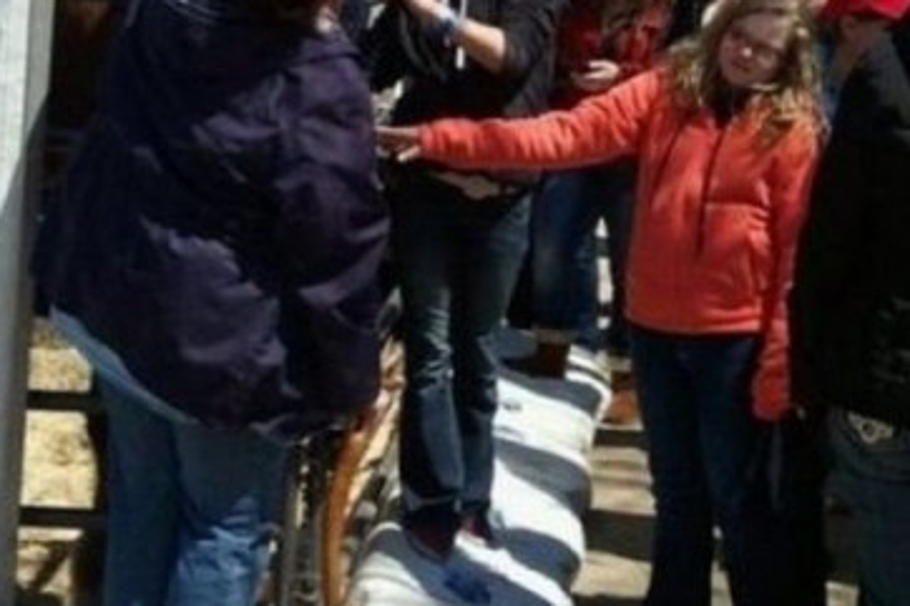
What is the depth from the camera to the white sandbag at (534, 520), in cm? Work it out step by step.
Edges: (499, 453), (573, 588)
Real size across the line of sight ≈ 43.1 cm
Size in the image = √((573 − 499)² + (588 − 453)²) = 154 px
Focal length ≈ 2080 px
Distance from the camera = focal length × real size / size in the image = 2080 × 43.1 / 154 = 582.1 cm
